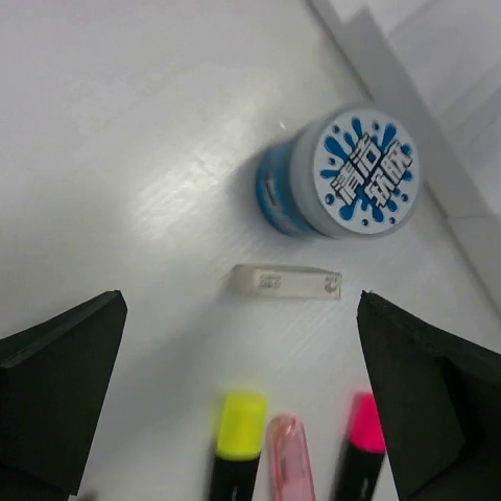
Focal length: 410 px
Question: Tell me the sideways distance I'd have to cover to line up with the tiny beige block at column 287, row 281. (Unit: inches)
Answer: Maybe 1.0 inches to the right.

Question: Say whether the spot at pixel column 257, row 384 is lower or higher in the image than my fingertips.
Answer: The spot at pixel column 257, row 384 is lower in the image.

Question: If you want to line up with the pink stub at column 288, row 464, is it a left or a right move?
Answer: Right, judging by the image.

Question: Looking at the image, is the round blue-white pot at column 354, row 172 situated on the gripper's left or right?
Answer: Right, no doubt.

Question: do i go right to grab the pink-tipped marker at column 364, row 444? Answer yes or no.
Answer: yes

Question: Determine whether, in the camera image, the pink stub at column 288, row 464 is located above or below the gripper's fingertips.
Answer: In the camera image, the pink stub at column 288, row 464 is below the gripper's fingertips.

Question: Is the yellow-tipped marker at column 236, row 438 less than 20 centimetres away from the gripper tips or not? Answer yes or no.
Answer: yes

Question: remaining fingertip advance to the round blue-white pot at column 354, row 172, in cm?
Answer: The round blue-white pot at column 354, row 172: 6.4 centimetres.

